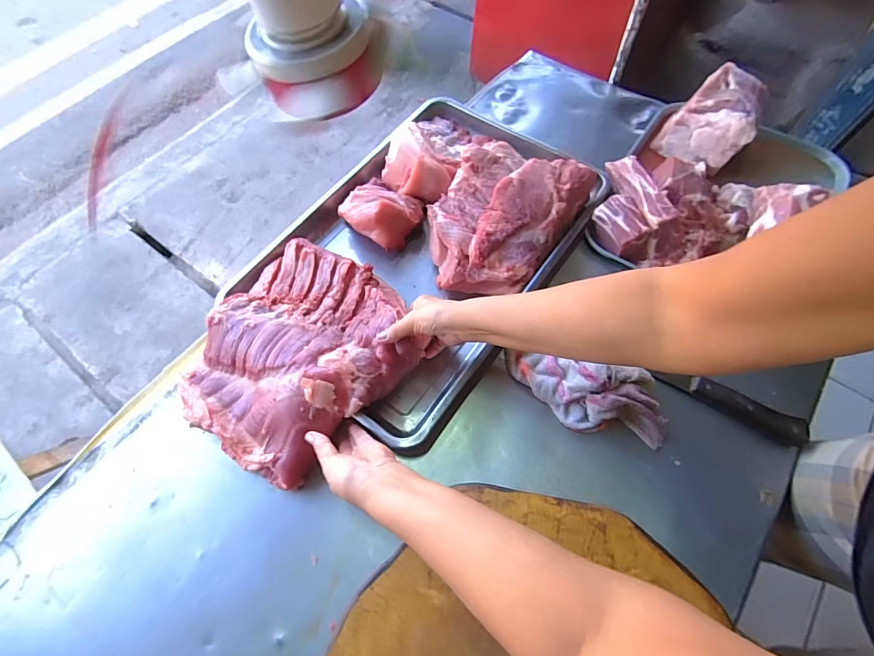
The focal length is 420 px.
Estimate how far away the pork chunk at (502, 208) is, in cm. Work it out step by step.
Endpoints: (427, 206), (584, 206)
True size ≈ 25.6 cm
Apparent size = 584 − 427 = 157 px
Depth = focal length × true size ÷ apparent size = 420 × 25.6 ÷ 157 = 68.5 cm
